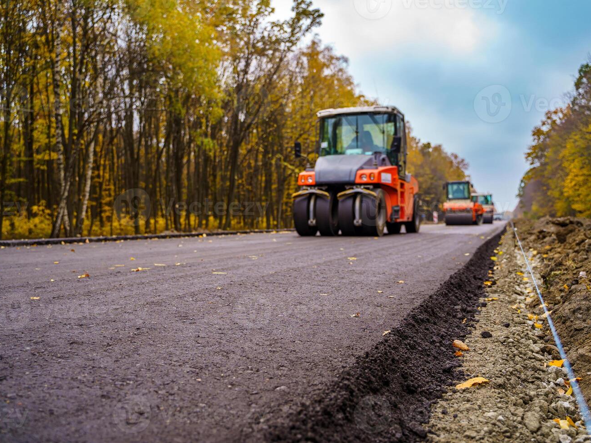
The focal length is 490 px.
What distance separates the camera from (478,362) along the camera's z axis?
3.51 meters

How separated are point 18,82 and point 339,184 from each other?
12475mm

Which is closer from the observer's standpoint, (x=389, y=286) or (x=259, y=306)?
(x=259, y=306)

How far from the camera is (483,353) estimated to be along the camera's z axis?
371cm

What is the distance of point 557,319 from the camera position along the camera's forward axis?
15.1 ft

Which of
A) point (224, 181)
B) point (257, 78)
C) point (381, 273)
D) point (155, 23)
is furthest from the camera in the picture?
point (224, 181)

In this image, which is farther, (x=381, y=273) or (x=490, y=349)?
(x=381, y=273)

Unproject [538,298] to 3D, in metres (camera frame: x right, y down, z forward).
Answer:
(2.85, 0.90, 5.84)

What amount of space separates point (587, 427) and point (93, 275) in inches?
195

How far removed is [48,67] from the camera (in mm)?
17351

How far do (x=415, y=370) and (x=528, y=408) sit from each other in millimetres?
652

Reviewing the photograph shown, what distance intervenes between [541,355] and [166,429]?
10.1 ft

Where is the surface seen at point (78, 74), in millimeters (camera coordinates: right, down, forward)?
(-7151, -4859, 16048)

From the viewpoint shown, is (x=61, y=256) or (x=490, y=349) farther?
(x=61, y=256)

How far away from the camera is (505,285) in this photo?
700cm

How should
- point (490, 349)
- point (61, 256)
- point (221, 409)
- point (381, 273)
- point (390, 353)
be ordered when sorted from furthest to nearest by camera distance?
point (61, 256) > point (381, 273) > point (490, 349) > point (390, 353) > point (221, 409)

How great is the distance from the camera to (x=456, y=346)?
383cm

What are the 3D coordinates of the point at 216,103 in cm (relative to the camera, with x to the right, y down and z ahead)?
(-336, -501, 2075)

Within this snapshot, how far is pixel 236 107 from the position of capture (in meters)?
24.2

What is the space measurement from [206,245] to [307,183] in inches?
179

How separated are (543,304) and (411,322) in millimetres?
2267

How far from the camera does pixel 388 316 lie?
4014 mm

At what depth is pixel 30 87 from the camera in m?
17.8
